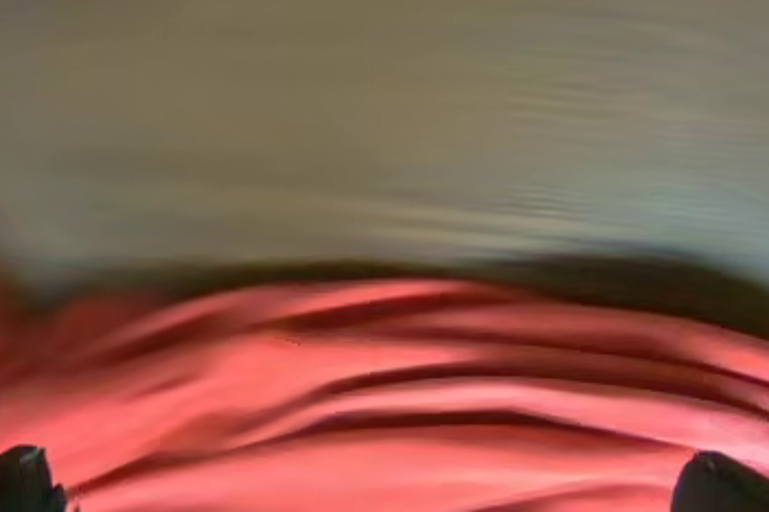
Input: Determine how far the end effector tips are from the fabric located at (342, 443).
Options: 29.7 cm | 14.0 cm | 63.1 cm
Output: 14.0 cm
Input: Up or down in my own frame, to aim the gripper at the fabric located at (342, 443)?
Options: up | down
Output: down
